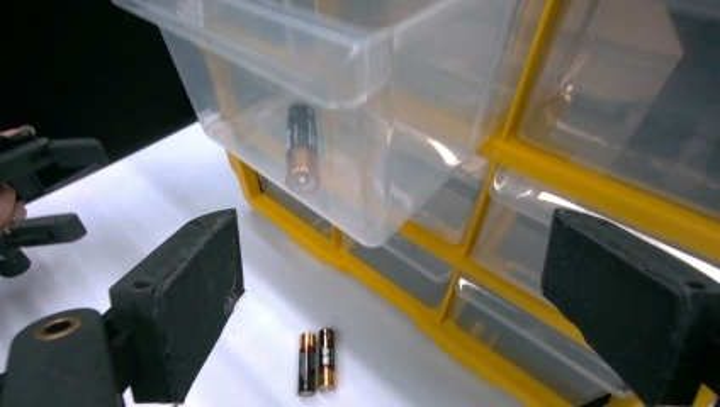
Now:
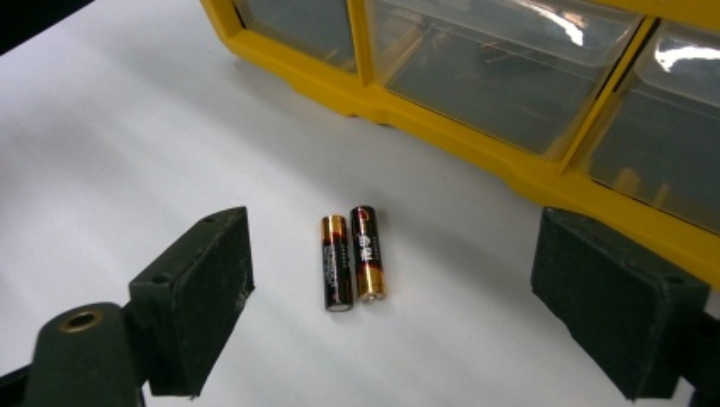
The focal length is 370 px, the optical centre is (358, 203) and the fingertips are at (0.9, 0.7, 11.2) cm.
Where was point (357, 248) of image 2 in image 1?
[320, 355]
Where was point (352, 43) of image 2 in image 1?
[330, 220]
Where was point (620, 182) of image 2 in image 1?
[473, 329]
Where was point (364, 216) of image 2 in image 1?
[327, 335]
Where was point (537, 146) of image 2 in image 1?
[430, 304]
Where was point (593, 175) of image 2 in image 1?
[459, 324]
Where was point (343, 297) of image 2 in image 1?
[309, 387]
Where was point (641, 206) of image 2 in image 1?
[483, 344]
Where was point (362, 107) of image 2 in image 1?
[333, 261]
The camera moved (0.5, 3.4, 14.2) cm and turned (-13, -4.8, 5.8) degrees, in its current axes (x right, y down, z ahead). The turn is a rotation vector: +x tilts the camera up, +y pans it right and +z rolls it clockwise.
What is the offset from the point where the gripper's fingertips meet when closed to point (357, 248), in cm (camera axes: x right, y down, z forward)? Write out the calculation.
Match in image 1: (320, 355)
Lens distortion: small, but the point shifts too little to triangulate reliably
Depth by eye ≈ 18.6 cm
Right of the camera = (x − centre x) × depth ÷ focal length = (357 − 358) × 18.6 ÷ 370 = -0.1 cm
Down from the camera = (y − centre y) × depth ÷ focal length = (248 − 203) × 18.6 ÷ 370 = 2.3 cm
Offset = (right, down, depth) − fingertips = (-0.1, 2.3, 18.6) − (0.9, 0.7, 11.2) = (-1.0, 1.6, 7.4) cm
Would closing now pinch that exact spot? no
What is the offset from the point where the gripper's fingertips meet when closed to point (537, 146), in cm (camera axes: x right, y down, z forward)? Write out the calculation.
Match in image 1: (430, 304)
Lens distortion: small
With the camera's turn undone = (430, 304) rotated by (13, 4.8, -5.8) degrees = (466, 210)
Parallax in x = 466 − 537 = -71 px
Pixels from centre = 466 − 358 = 108 px
Depth = (focal length × move right − pixels from centre × move ahead) ÷ parallax = (370 × 0.5 − 108 × 14.2) ÷ (-71) = (185 − 1533.6) ÷ (-71) = -1348.6 ÷ (-71) = 19.0 cm
Right of the camera = (x − centre x) × depth ÷ focal length = (537 − 358) × 19.0 ÷ 370 = 9.2 cm
Down from the camera = (y − centre y) × depth ÷ focal length = (146 − 203) × 19.0 ÷ 370 = -2.9 cm
Offset = (right, down, depth) − fingertips = (9.2, -2.9, 19.0) − (0.9, 0.7, 11.2) = (8.3, -3.6, 7.8) cm
Would closing now pinch that exact spot? no
